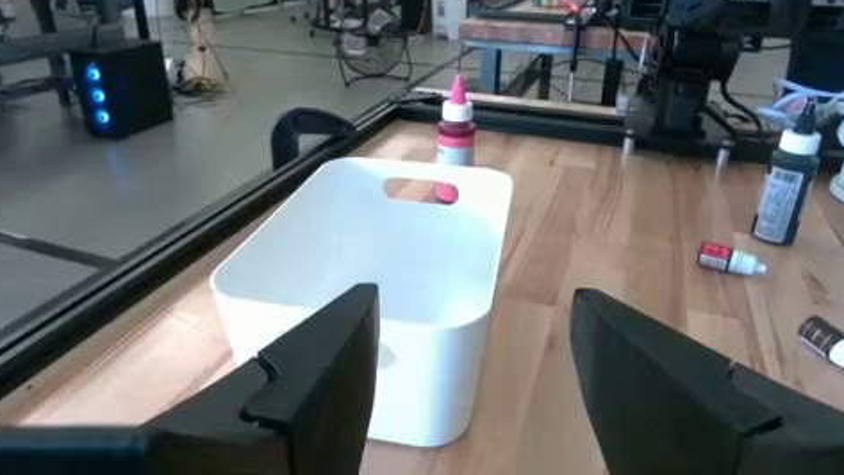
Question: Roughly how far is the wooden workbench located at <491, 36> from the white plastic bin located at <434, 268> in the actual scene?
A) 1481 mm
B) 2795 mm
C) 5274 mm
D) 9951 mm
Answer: A

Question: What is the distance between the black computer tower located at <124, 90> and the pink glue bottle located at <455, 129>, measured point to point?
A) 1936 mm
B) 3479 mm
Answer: B

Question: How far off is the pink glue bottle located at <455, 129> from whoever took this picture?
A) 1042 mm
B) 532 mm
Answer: B

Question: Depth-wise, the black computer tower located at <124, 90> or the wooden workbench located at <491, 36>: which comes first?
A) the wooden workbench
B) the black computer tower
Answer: A

